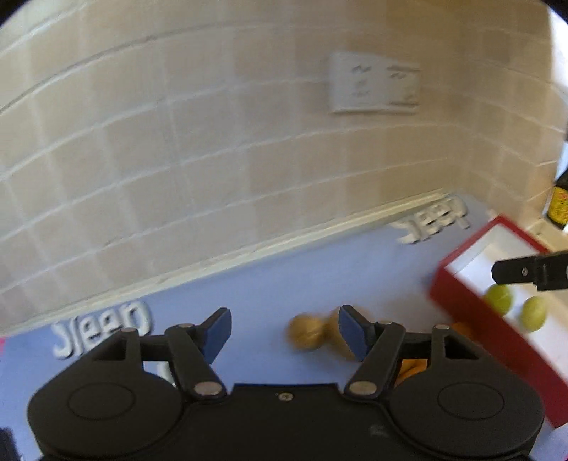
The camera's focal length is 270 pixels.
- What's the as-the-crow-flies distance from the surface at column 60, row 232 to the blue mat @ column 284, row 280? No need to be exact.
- 31 cm.
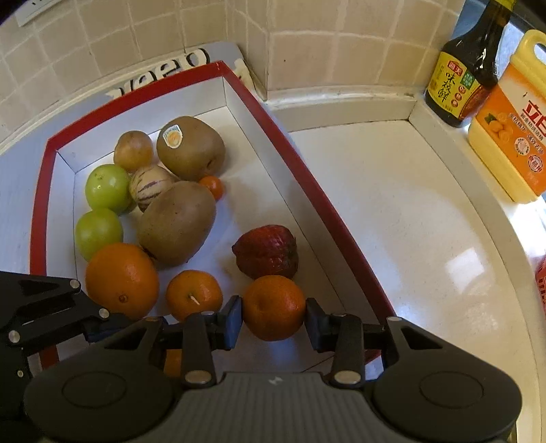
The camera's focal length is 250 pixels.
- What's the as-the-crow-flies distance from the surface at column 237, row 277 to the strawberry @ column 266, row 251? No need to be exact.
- 4 cm.
